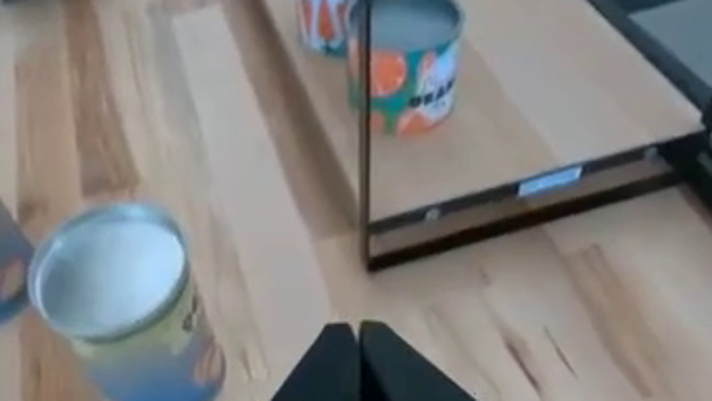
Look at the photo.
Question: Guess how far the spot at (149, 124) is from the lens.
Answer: roughly 478 mm

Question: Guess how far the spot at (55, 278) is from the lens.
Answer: roughly 275 mm

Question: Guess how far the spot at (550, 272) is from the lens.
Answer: roughly 388 mm

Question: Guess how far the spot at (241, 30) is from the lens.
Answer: roughly 551 mm

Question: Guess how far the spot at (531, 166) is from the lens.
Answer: roughly 381 mm

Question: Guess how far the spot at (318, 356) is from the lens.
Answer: roughly 90 mm

